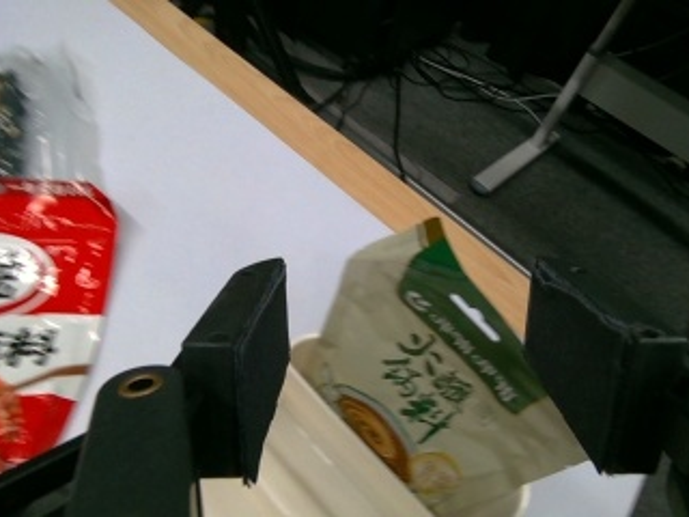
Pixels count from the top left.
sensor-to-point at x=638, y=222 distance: 152.0 centimeters
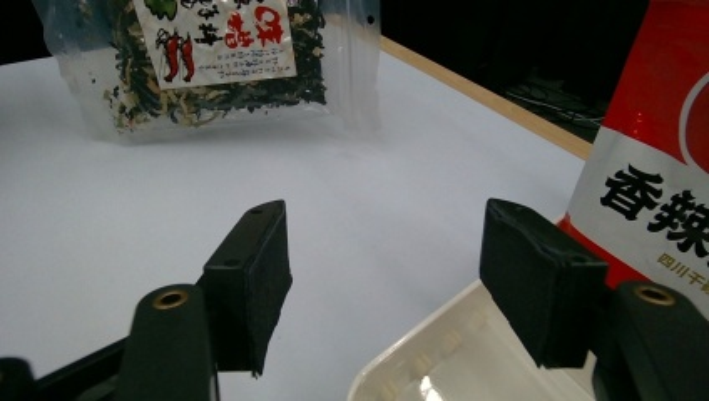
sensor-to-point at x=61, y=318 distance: 22.4 centimeters
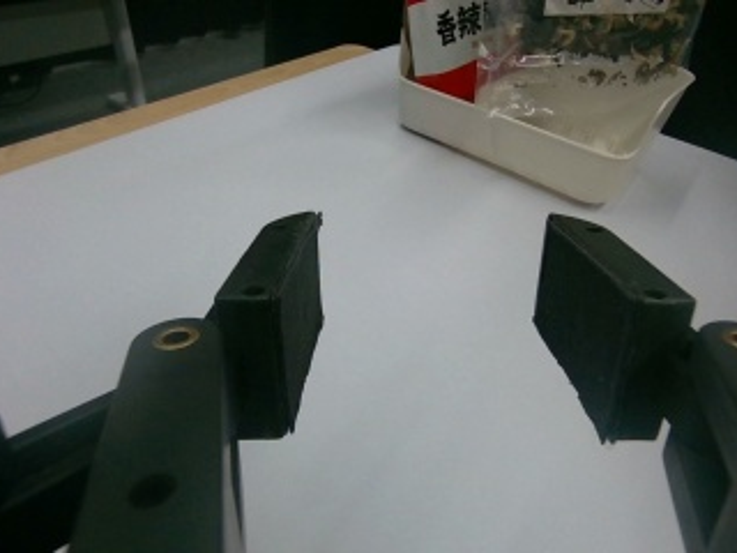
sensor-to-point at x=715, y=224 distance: 41.0 centimeters
